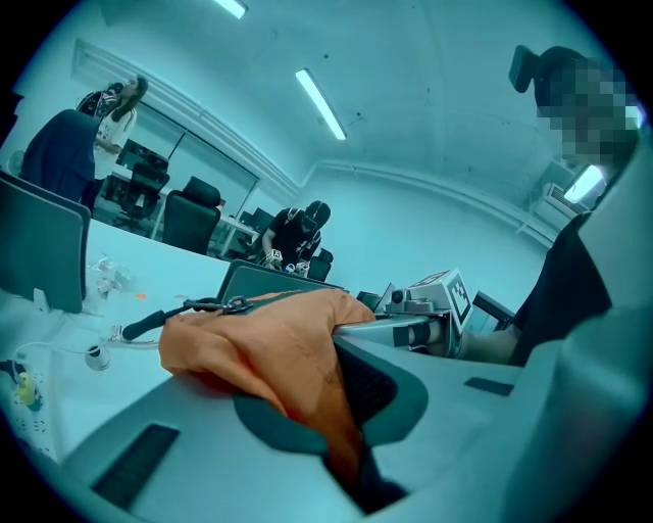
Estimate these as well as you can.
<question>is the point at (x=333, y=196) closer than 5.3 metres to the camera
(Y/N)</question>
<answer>Y</answer>
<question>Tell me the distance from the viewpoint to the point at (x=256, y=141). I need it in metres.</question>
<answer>2.199 metres</answer>
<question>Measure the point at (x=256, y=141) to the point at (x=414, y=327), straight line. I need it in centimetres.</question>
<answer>328.6 centimetres</answer>
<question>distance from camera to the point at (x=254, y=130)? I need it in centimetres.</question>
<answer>207.6 centimetres</answer>
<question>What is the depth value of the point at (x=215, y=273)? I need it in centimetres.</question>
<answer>73.9 centimetres</answer>
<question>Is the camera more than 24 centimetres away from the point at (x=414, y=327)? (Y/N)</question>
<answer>N</answer>
